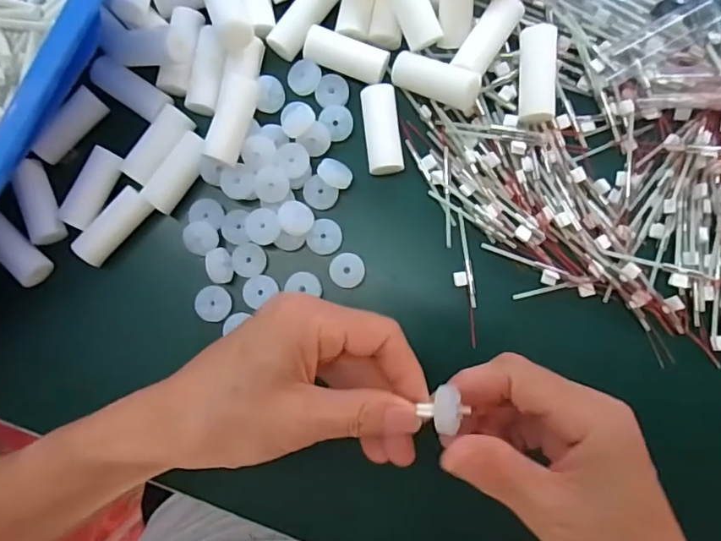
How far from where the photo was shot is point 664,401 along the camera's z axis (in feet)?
0.991

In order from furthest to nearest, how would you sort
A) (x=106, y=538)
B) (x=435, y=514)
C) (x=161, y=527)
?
(x=106, y=538), (x=161, y=527), (x=435, y=514)

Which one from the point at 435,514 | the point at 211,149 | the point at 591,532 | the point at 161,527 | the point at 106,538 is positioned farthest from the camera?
the point at 106,538

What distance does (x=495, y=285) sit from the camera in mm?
313

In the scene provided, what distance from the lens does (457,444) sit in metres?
0.211

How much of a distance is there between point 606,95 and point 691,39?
5.2cm

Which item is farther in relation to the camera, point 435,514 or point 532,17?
point 435,514

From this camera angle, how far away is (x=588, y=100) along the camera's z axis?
0.319 meters

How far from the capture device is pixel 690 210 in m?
0.307

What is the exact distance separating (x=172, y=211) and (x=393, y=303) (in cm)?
14.8

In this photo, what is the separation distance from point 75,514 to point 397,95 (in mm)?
283

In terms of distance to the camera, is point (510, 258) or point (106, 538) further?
point (106, 538)

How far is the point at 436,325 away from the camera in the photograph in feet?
1.034

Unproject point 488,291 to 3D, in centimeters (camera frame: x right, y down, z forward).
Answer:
(7.6, 1.2, 31.3)

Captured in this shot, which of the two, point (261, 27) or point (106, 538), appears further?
point (106, 538)

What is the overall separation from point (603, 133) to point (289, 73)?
19.3 cm

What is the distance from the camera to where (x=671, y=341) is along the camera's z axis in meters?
0.306

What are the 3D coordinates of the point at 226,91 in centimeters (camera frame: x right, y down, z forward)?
(-7.6, -10.2, 29.7)

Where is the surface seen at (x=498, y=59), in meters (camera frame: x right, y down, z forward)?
(0.083, -0.127, 0.318)

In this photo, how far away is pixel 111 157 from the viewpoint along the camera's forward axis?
0.315 metres

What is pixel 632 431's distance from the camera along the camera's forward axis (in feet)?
0.739

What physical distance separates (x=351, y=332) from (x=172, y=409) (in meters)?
0.080

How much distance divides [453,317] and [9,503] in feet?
0.778
